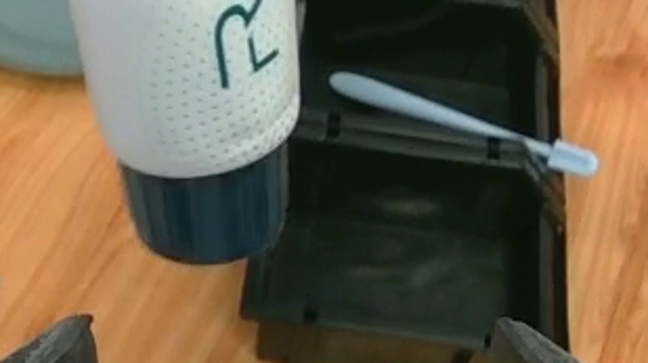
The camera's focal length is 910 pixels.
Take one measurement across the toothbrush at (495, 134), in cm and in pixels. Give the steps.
Physical size ≈ 18.2 cm
Opposite edges: (329, 79), (596, 168)
Size in pixels = √((596 - 329)² + (168 - 79)²) = 281 px
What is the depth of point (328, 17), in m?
0.582
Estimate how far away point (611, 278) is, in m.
0.556
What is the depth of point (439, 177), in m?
0.514
